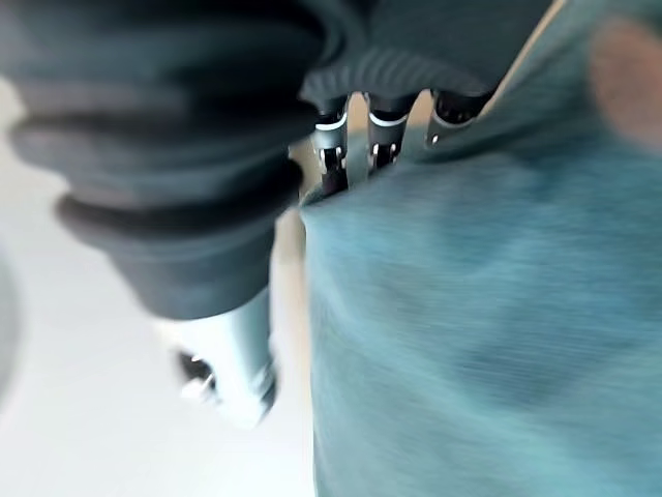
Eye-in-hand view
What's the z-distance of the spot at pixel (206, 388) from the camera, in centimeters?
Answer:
15.0 cm.
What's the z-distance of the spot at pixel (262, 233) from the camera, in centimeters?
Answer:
6.6 cm.
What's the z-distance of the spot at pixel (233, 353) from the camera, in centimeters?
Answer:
12.6 cm.
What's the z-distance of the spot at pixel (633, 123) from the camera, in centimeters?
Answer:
9.6 cm.
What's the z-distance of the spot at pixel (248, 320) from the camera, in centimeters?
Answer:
11.3 cm.
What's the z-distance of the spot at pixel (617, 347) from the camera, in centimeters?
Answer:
8.9 cm.
